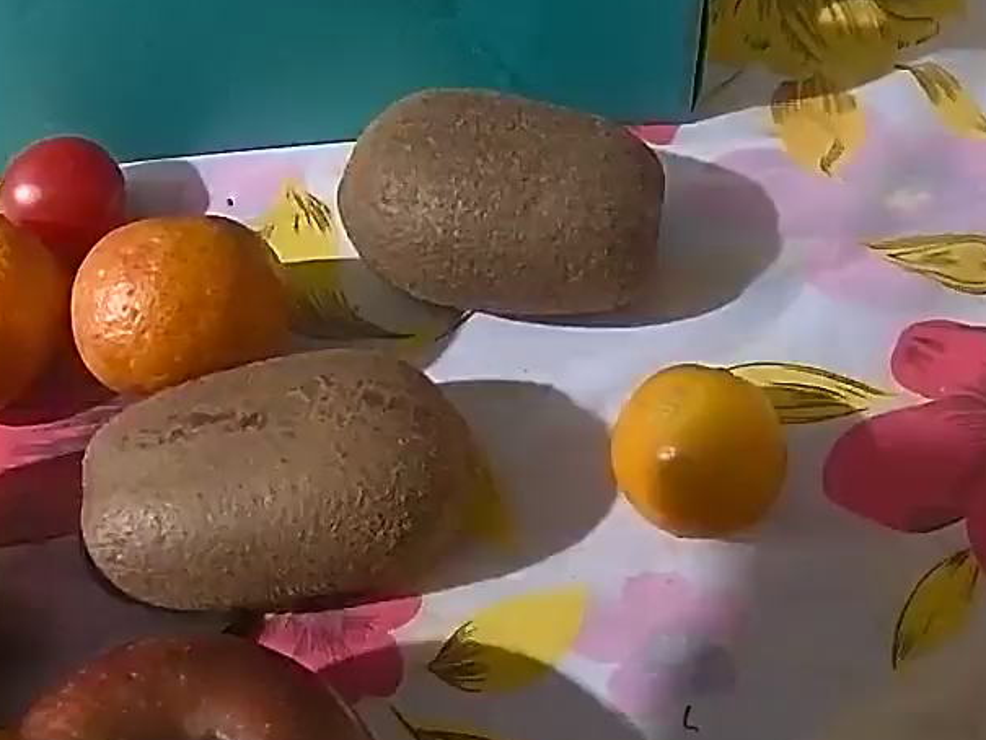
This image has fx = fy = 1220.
Check whether the width of the small orange fruit near 699,439 is under 0.8 inches. (Y/N) Answer: N
Which one is deeper in the image, the cherry tomato near 66,188 or the red apple near 219,726? Reply in plain English. Answer: The cherry tomato is more distant.
From where this photo was taken, how far away is the small orange fruit near 699,439? Reply in plain English. Answer: Depth: 8.5 inches.
